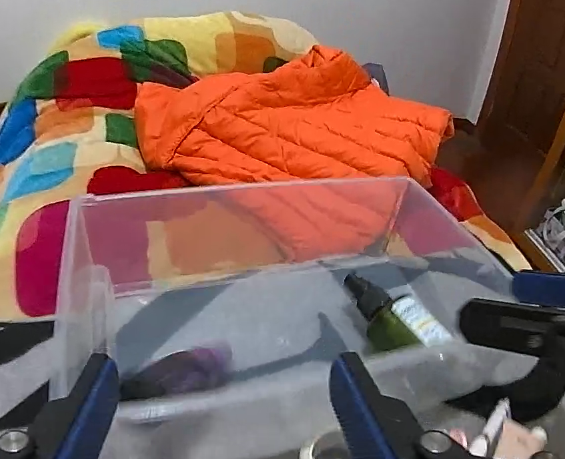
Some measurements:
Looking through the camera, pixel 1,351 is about 0.209 metres away.
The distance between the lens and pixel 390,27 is 1.806 metres.
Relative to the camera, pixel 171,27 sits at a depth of 0.784 metres.
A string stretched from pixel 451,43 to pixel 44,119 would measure 2.102 metres.
